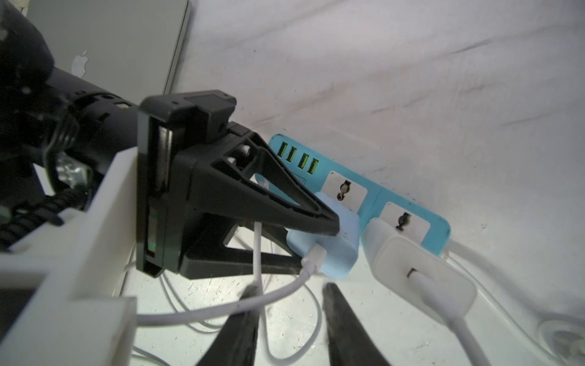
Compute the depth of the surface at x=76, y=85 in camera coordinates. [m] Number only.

0.114

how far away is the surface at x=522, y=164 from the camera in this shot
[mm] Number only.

169

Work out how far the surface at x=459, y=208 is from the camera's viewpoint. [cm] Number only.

17.8

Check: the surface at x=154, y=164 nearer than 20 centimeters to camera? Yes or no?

Yes

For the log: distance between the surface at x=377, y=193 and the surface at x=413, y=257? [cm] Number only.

5.8

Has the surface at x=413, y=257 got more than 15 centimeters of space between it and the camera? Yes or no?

No

